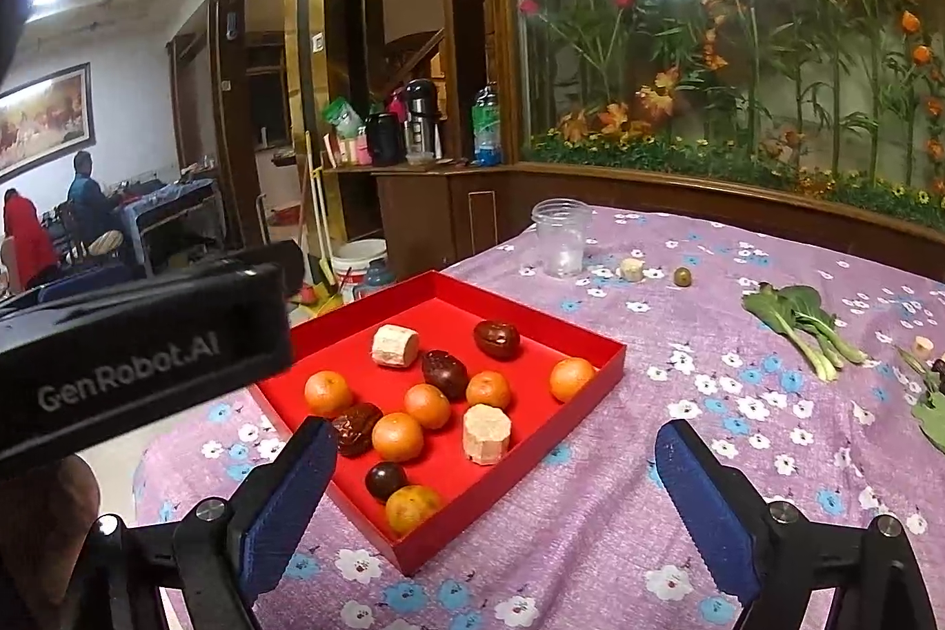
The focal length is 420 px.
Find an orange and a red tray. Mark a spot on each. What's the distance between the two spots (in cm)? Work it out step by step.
Orange: pixel (426, 404), depth ~ 27.8 cm
Red tray: pixel (434, 303), depth ~ 45.9 cm
Difference in the image plane ~ 7.0 cm
Depth difference = 45.9 - 27.8 = 18.1 cm
Total distance = sqrt(difference in the image plane**2 + depth difference**2) = sqrt(7.0**2 + 18.1**2) = 19.4 cm
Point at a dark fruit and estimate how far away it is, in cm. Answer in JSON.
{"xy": [384, 478], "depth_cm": 22.1}
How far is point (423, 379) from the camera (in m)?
0.341
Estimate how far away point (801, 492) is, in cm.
20.4
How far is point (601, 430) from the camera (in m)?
0.286
